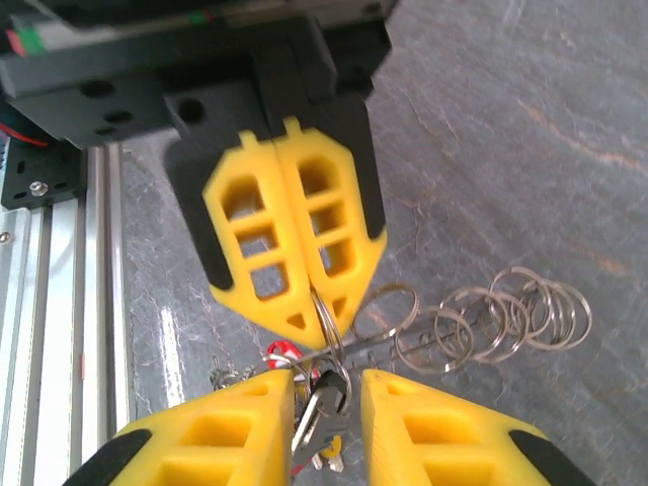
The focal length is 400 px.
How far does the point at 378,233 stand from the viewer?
0.12 metres

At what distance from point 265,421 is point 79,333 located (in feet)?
0.94

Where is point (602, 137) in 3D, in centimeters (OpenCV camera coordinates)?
(25.3, -9.4, 36.1)

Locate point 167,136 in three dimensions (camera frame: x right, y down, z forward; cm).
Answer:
(-15.7, -10.2, 38.6)

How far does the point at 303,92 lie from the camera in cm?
9.9

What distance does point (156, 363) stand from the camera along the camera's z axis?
0.28m

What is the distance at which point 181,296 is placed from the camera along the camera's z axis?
0.988 feet

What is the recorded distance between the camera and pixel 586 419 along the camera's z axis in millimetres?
247

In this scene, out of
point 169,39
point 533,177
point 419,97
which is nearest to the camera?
point 169,39

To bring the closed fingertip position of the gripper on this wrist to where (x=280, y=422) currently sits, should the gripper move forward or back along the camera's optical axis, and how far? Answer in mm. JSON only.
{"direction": "back", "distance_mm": 22}

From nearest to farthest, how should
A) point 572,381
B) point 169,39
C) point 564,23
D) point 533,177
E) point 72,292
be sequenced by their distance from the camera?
point 169,39, point 572,381, point 72,292, point 533,177, point 564,23

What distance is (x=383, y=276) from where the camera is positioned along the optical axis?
30.2cm

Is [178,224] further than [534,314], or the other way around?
[178,224]

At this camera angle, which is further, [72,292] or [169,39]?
[72,292]

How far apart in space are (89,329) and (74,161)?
6.50 inches

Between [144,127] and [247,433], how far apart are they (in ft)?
0.28

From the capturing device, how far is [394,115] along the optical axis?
0.39 meters

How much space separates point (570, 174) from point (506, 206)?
7.0cm

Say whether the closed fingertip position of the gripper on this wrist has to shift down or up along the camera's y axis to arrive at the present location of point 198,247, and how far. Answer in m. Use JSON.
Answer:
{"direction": "up", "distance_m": 0.033}

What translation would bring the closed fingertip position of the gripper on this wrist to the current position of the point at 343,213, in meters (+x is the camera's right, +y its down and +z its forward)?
(0.004, -0.043, 0.018)

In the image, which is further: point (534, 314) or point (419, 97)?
point (419, 97)

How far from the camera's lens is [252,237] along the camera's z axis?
0.347 ft

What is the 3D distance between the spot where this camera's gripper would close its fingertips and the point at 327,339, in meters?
0.02

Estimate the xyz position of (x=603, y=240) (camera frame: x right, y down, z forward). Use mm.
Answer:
(217, 1, 308)

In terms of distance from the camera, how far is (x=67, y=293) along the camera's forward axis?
1.012 ft

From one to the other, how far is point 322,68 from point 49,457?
0.29m

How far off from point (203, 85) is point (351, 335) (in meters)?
0.22
